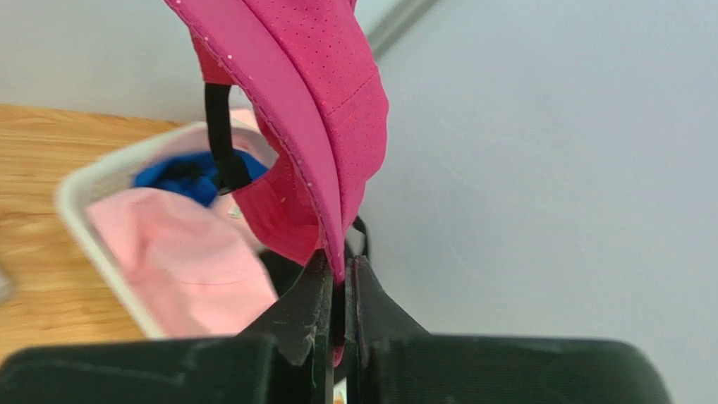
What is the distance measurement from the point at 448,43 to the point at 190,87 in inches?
13.40

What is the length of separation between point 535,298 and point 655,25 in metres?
0.28

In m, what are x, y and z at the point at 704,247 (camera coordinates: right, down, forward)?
(0.289, 0.038, 0.387)

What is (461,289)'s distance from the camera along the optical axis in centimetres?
55.7

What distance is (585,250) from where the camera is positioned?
0.45 meters

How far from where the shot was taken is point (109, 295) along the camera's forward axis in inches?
19.76

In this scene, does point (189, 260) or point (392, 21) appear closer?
point (189, 260)

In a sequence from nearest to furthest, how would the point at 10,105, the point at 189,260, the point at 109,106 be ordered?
the point at 189,260
the point at 10,105
the point at 109,106

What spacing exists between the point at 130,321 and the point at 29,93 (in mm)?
294

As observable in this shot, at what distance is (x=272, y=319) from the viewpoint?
3.41 inches

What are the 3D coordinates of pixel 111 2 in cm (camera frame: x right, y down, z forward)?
(-24.7, -19.9, 44.3)

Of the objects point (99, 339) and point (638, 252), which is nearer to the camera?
point (638, 252)

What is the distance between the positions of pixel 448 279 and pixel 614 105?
26.6 cm

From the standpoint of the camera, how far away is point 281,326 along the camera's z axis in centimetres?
8.2

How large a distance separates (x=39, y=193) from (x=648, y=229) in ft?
2.07

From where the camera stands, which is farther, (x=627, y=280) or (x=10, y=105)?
(x=10, y=105)

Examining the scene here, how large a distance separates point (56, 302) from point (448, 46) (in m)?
0.53

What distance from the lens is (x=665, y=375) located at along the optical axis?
40.9 cm

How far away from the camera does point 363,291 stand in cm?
10.2

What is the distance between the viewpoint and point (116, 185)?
1.577ft

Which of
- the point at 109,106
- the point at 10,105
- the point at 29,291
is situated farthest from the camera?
the point at 109,106

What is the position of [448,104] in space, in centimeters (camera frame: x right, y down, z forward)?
(10.9, -11.8, 55.9)

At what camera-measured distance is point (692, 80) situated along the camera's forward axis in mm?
385
